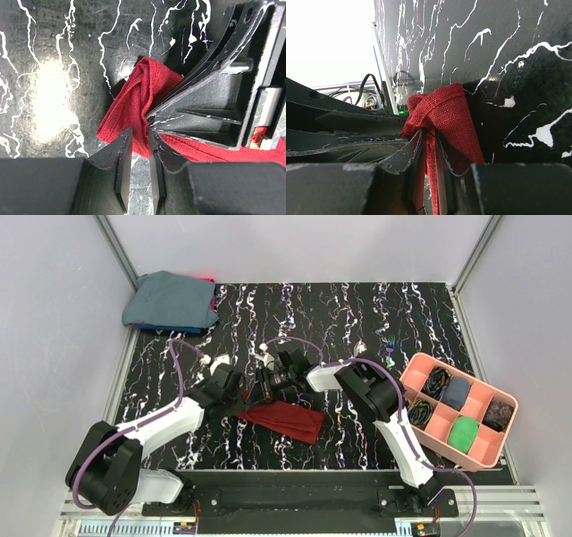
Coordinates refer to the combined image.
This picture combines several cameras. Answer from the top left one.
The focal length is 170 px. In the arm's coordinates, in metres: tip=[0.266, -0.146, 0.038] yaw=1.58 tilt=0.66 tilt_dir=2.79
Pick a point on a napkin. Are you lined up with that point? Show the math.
Napkin: at (134, 101)
Where the gripper would land, going straight down: (134, 121)
Gap right in the picture ~ -0.004 m
Gap up in the picture ~ 0.024 m
Picture right, in the arm's axes = (cos(yaw), sin(yaw)) = (cos(1.58), sin(1.58)) = (-0.009, 1.000)
Picture up, in the arm's axes = (-sin(yaw), cos(yaw)) = (-1.000, -0.009)
Move = gap right * picture right + gap up * picture up = -0.004 * (-0.009, 1.000) + 0.024 * (-1.000, -0.009) = (-0.024, -0.004) m
Target = tip + move = (0.266, -0.146) + (-0.024, -0.004) = (0.242, -0.150) m
Distance to move = sqrt((-0.024)**2 + (-0.004)**2) = 0.024 m
Lined up (within 0.02 m)? 0.024 >= 0.02, so no
